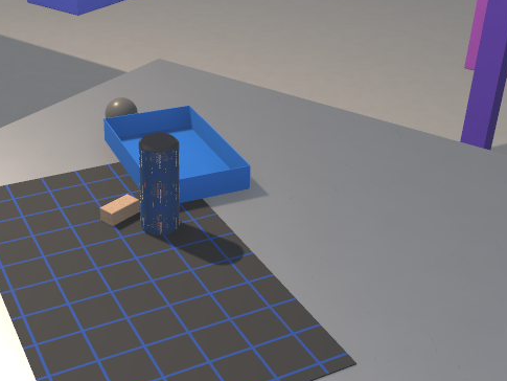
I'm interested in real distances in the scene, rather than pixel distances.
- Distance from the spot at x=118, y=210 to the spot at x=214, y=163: 22.5 cm
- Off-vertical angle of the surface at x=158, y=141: 90 degrees
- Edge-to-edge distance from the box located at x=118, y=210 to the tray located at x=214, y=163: 2.1 cm
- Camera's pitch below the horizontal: 30 degrees
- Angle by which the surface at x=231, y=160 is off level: 89 degrees
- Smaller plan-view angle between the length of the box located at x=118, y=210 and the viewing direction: 37 degrees
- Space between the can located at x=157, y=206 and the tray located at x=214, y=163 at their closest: 2.2 cm
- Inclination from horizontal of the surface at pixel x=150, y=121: 90 degrees
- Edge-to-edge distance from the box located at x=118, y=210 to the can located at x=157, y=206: 2.1 cm
